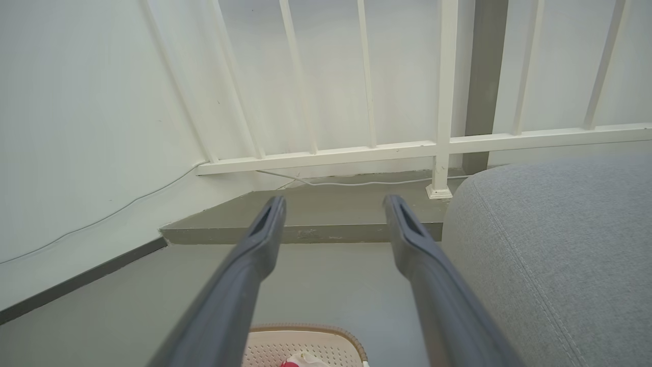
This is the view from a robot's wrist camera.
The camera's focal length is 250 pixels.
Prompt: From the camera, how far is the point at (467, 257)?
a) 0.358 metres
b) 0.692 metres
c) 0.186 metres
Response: a

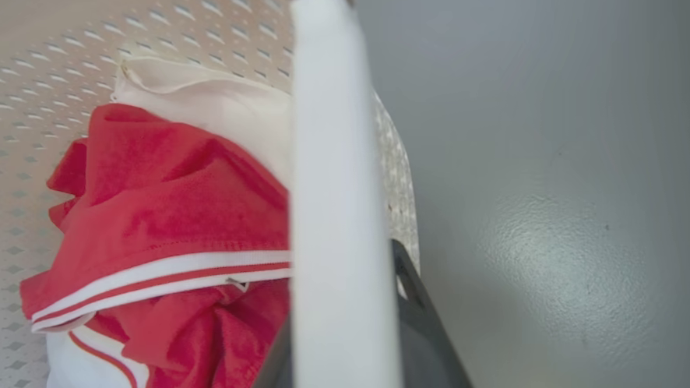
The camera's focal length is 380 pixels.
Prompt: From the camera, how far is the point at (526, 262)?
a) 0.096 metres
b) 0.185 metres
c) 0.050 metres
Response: b

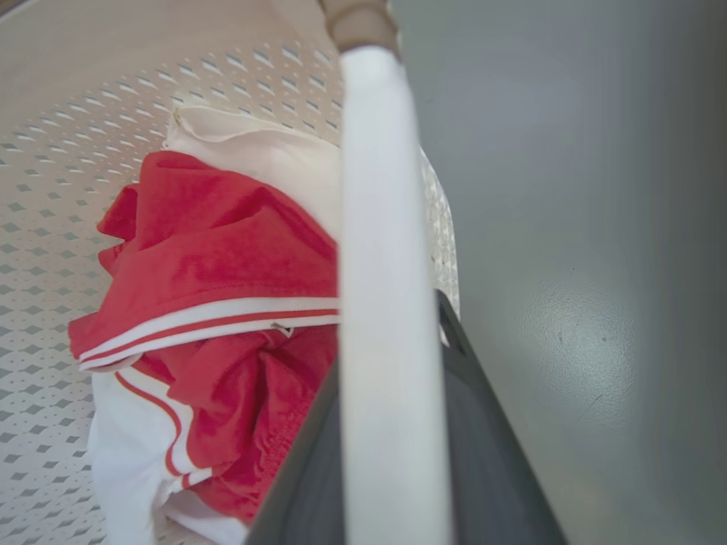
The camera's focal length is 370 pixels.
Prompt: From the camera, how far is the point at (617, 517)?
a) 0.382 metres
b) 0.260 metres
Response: b

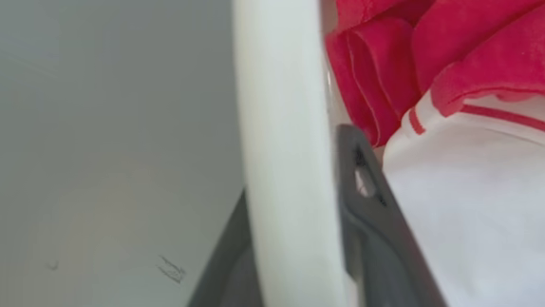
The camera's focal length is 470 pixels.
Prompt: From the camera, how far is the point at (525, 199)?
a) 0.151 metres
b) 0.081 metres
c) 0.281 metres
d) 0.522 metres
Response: a

